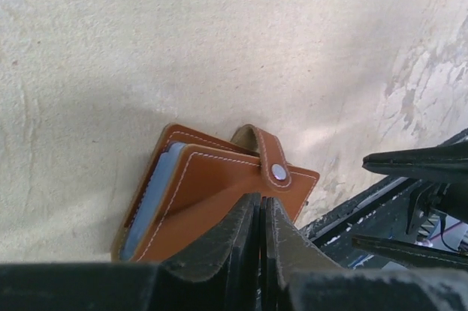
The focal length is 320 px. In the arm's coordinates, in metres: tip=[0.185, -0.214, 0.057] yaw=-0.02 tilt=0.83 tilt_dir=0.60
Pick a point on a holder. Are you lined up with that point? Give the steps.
Holder: pixel (206, 189)
Going straight down, the gripper lands at: (235, 184)
Offset right in the image: about -0.015 m
Offset up in the image: about 0.003 m
Image right, in the arm's axes = (cos(yaw), sin(yaw)) = (cos(-0.02), sin(-0.02)) = (1.000, -0.020)
Image up, in the arm's axes = (-sin(yaw), cos(yaw)) = (0.020, 1.000)
Move = offset right * image right + offset up * image up = -0.015 * (1.000, -0.020) + 0.003 * (0.020, 1.000) = (-0.015, 0.003) m
Goal = tip + move = (0.185, -0.214) + (-0.015, 0.003) = (0.170, -0.211) m
Distance to move = sqrt((-0.015)^2 + 0.003^2) = 0.015 m
Lined up (within 0.02 m)? 0.015 < 0.02, so yes
